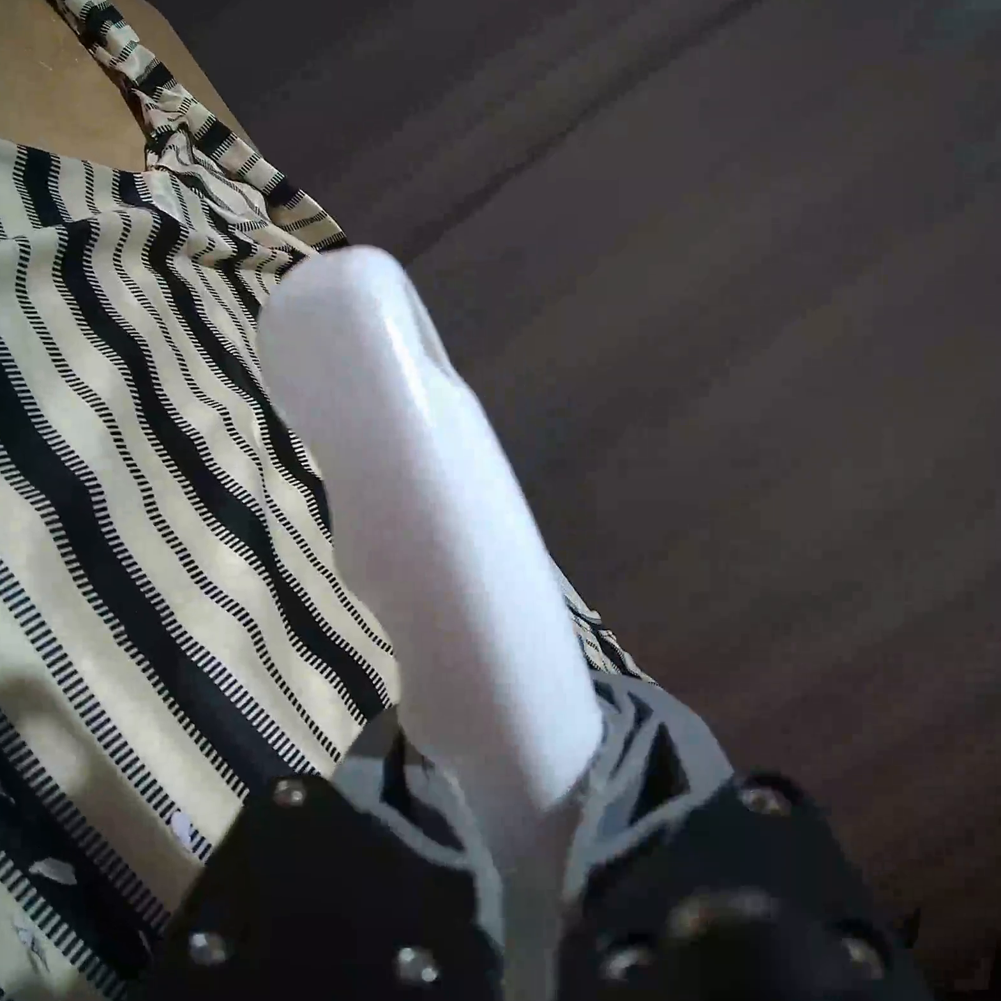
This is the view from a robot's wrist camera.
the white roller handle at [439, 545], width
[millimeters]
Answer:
29 millimeters
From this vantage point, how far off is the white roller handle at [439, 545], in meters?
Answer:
0.09 meters
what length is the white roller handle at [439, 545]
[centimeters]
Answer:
9 centimeters
